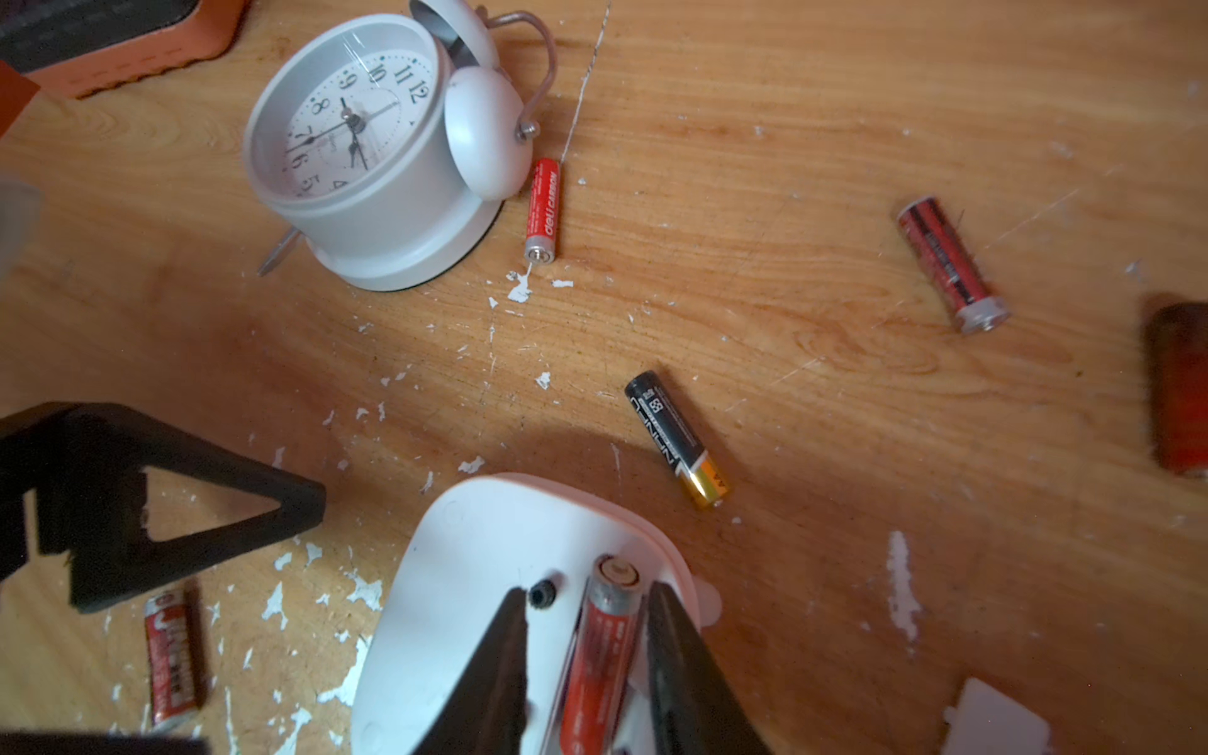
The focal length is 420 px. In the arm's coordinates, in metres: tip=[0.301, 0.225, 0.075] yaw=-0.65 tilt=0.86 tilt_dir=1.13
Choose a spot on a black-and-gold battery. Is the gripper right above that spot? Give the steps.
Black-and-gold battery: pixel (686, 454)
Where the gripper would land: (597, 608)
Error right in the image ≈ 0.021 m
Error up in the image ≈ 0.040 m
Image right, in the arm's axes = (cos(yaw), sin(yaw)) = (cos(-0.65), sin(-0.65)) = (0.796, -0.605)
Image up, in the arm's axes = (-sin(yaw), cos(yaw)) = (0.605, 0.796)
Move = error right × image right + error up × image up = 0.021 × (0.796, -0.605) + 0.040 × (0.605, 0.796) = (0.041, 0.019) m
Goal = tip + move = (0.301, 0.225) + (0.041, 0.019) = (0.342, 0.244) m
Length of the move = √(0.041² + 0.019²) = 0.045 m
Lined up (within 0.02 m)? 0.045 ≥ 0.02, so no
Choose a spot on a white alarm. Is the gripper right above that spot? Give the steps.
White alarm: pixel (384, 197)
Where the gripper would land: (597, 608)
Error right in the image ≈ -0.090 m
Error up in the image ≈ 0.134 m
Image right, in the arm's axes = (cos(yaw), sin(yaw)) = (cos(-0.65), sin(-0.65)) = (0.796, -0.605)
Image up, in the arm's axes = (-sin(yaw), cos(yaw)) = (0.605, 0.796)
Move = error right × image right + error up × image up = -0.090 × (0.796, -0.605) + 0.134 × (0.605, 0.796) = (0.009, 0.161) m
Goal = tip + move = (0.301, 0.225) + (0.009, 0.161) = (0.310, 0.386) m
Length of the move = √(0.009² + 0.161²) = 0.161 m
Lined up (within 0.02 m)? 0.161 ≥ 0.02, so no
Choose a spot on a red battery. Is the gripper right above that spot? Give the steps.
Red battery: pixel (979, 310)
Where the gripper would land: (597, 608)
Error right in the image ≈ 0.118 m
Error up in the image ≈ 0.081 m
Image right, in the arm's axes = (cos(yaw), sin(yaw)) = (cos(-0.65), sin(-0.65)) = (0.796, -0.605)
Image up, in the arm's axes = (-sin(yaw), cos(yaw)) = (0.605, 0.796)
Move = error right × image right + error up × image up = 0.118 × (0.796, -0.605) + 0.081 × (0.605, 0.796) = (0.143, -0.007) m
Goal = tip + move = (0.301, 0.225) + (0.143, -0.007) = (0.444, 0.218) m
Length of the move = √(0.143² + (-0.007)²) = 0.143 m
Lined up (within 0.02 m)? 0.143 ≥ 0.02, so no
